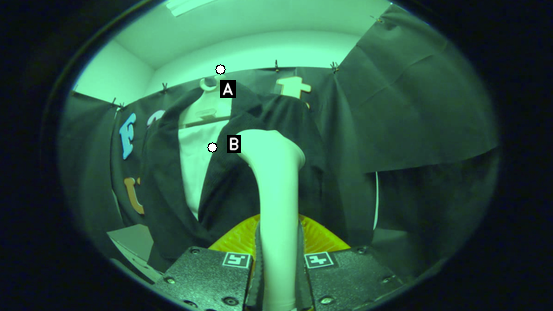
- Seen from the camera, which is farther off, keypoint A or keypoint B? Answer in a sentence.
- From the camera's viewpoint, the farther of keypoint A and keypoint B is keypoint A.
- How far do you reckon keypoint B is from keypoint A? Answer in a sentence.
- The distance separating keypoint B and keypoint A is roughly 1.002 metres.
